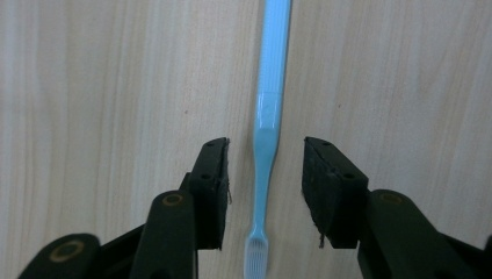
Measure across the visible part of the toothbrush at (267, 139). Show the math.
Real span ≈ 1.3 cm
Edge pixels: (253, 138), (278, 140)
Apparent span = √((278 - 253)² + (140 - 138)²) = 25 px
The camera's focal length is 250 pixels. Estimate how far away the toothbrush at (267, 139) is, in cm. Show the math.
Distance from the camera = focal length × real span / apparent span = 250 × 1.3 / 25 = 13.0 cm
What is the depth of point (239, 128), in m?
0.134
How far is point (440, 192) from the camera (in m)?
0.131
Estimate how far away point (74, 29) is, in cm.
13.4
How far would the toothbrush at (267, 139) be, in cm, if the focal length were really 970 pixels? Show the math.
Distance from the camera = focal length × real span / apparent span = 970 × 1.3 / 25 = 50.4 cm
